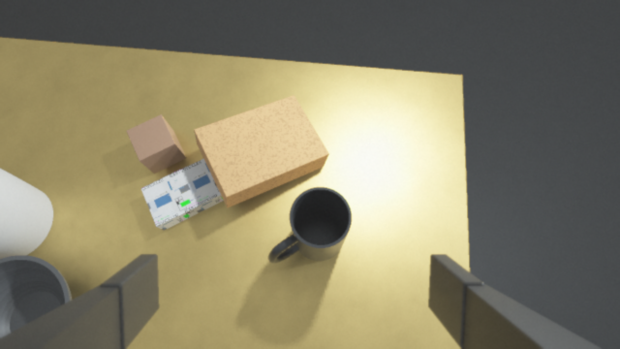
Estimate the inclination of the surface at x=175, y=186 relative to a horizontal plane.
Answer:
0 deg
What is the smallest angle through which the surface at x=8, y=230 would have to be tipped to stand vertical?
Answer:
3 deg
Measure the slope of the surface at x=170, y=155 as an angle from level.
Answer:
90 deg
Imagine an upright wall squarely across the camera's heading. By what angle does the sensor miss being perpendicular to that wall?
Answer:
20 deg
